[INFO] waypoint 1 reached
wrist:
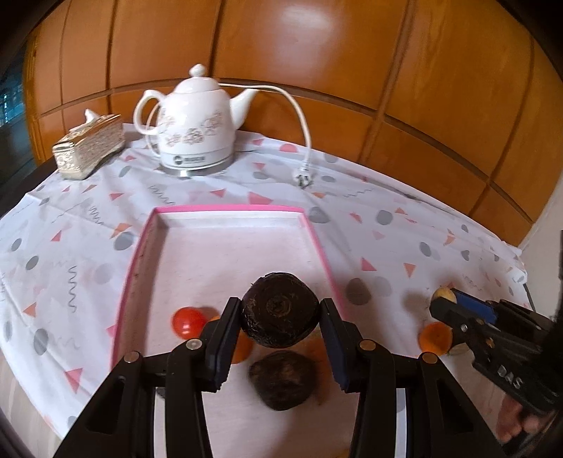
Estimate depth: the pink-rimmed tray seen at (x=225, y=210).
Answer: 249 millimeters
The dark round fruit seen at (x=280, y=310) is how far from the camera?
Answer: 104 millimeters
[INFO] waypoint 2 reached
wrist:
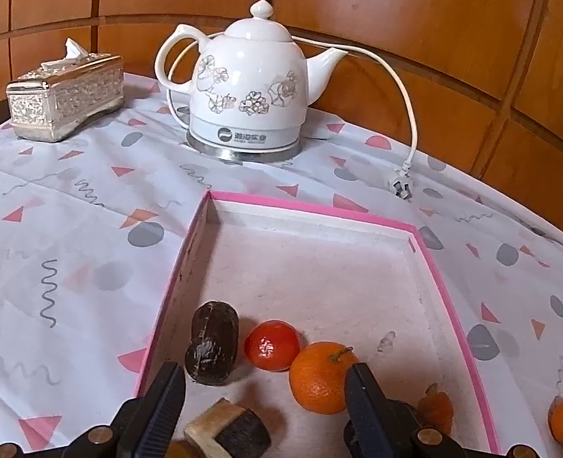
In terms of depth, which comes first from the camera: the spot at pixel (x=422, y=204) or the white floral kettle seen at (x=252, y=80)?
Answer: the white floral kettle seen at (x=252, y=80)
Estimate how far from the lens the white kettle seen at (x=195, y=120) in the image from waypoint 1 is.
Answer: 278 millimeters
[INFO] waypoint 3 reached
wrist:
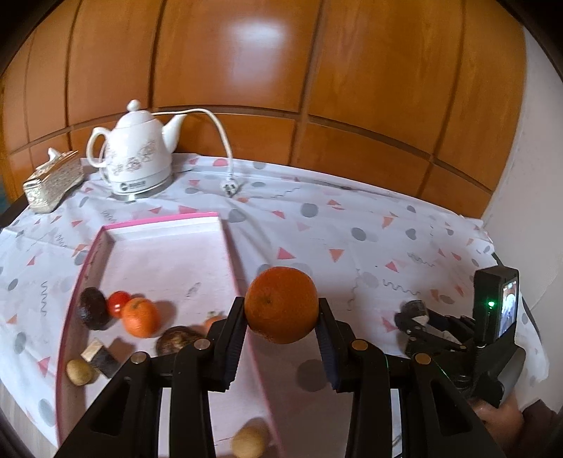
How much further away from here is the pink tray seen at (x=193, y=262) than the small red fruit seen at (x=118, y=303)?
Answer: 90 millimeters
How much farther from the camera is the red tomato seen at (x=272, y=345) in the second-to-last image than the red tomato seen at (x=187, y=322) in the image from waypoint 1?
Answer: 23 millimeters
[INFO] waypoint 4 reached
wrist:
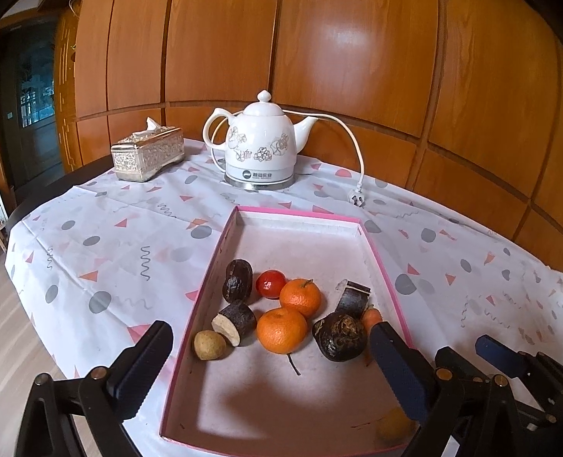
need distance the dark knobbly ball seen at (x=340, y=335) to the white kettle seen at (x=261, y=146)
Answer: 350 millimeters
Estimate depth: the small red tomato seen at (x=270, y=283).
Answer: 222 millimeters
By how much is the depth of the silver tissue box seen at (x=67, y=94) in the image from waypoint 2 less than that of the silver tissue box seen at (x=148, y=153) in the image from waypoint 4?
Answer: 78 millimeters
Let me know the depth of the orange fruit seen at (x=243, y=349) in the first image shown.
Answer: 143 millimeters
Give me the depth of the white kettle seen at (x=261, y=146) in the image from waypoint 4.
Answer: 416 millimeters
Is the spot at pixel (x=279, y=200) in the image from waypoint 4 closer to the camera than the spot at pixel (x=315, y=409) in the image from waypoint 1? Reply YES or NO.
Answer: NO
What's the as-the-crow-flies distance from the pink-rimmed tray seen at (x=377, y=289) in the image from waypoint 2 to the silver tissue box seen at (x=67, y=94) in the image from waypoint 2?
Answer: 454 millimeters
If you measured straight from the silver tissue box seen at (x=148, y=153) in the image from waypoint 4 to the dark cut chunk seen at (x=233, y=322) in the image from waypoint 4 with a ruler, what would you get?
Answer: 461 millimeters
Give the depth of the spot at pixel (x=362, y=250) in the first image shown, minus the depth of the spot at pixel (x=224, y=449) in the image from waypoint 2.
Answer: 169 millimeters
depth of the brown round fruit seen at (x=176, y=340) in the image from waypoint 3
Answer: 148 millimeters
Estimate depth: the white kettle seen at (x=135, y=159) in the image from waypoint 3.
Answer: 309 millimeters
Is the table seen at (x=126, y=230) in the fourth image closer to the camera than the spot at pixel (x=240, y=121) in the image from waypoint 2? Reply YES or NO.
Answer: YES
